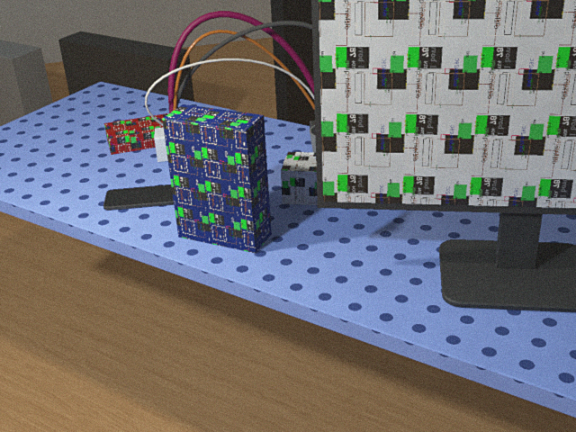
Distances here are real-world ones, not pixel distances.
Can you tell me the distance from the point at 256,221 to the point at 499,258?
1.229 feet

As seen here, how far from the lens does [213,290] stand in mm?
2348

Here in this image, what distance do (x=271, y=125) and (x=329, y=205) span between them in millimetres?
585

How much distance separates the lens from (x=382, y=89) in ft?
3.330

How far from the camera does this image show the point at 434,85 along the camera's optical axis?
39.49 inches

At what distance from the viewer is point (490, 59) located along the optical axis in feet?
3.202

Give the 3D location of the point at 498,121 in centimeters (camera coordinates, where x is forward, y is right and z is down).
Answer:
(101.6, 27.9, -12.6)

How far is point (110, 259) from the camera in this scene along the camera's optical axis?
252.4 centimetres

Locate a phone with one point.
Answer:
[139, 197]

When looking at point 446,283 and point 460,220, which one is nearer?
point 446,283

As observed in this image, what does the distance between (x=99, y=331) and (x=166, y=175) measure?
88.1 centimetres

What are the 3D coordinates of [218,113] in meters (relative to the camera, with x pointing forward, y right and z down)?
(1.176, -0.107, -0.157)

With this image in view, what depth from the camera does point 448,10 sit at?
951mm

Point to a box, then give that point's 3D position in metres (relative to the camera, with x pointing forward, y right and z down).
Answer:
(219, 176), at (1.179, -0.106, -0.060)

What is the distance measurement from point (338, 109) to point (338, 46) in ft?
0.287

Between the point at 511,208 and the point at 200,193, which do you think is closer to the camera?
the point at 511,208

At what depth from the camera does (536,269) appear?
1135 mm

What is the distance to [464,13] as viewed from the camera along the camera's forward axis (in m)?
0.951

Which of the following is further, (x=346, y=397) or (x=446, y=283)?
(x=346, y=397)
